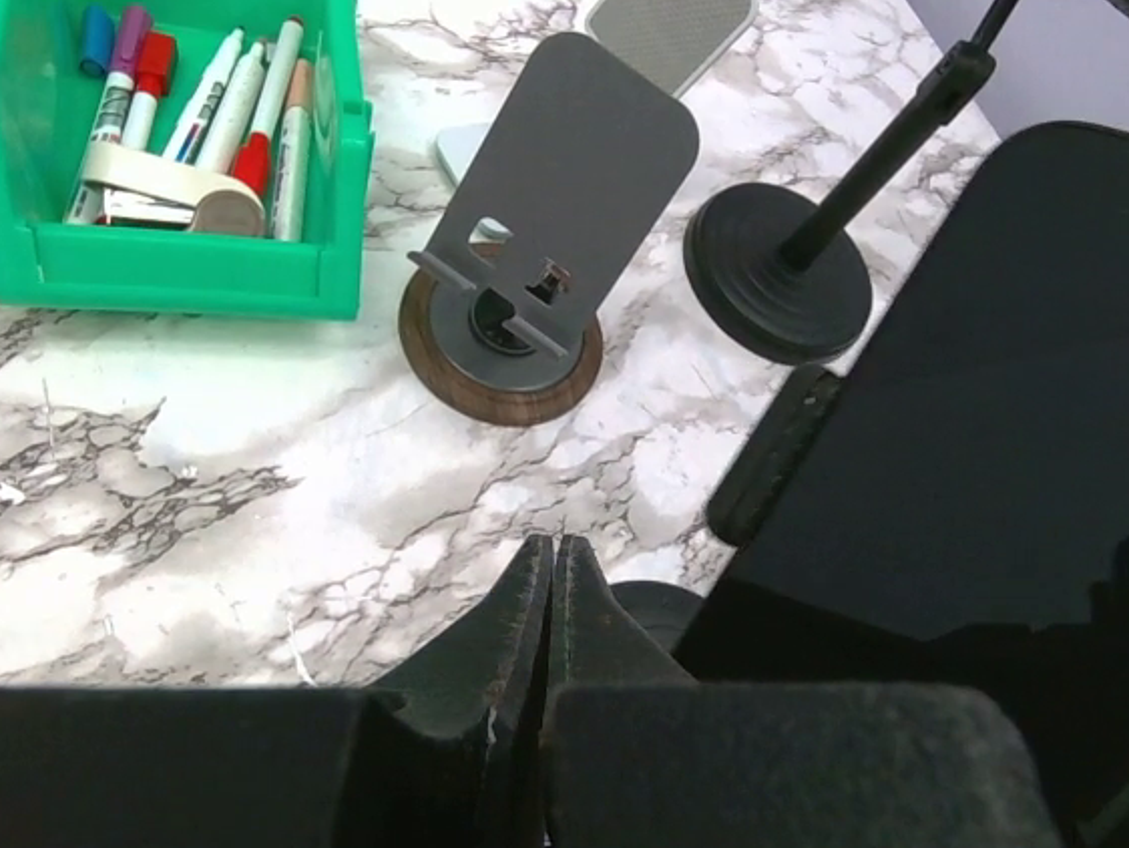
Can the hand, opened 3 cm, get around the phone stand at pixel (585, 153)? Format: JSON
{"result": false}

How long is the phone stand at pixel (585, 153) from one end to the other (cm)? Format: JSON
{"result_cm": 15}

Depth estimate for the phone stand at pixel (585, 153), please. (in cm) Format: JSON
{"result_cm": 28}

